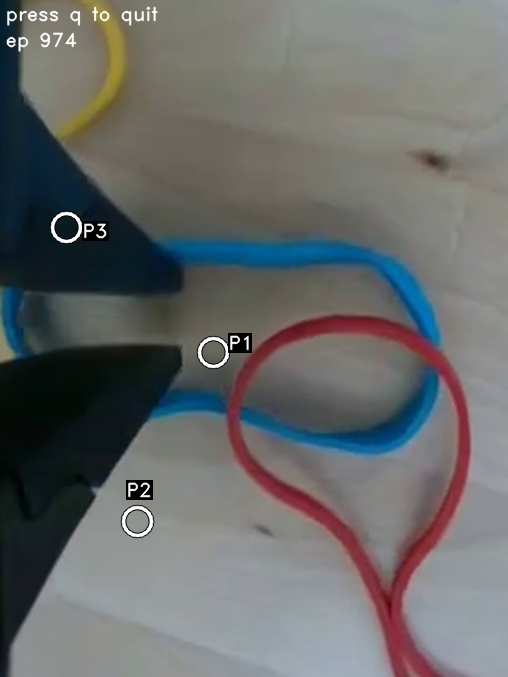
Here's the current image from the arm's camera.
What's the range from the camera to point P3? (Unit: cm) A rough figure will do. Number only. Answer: 7
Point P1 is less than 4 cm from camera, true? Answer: No.
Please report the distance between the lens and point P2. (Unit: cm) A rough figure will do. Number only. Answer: 12
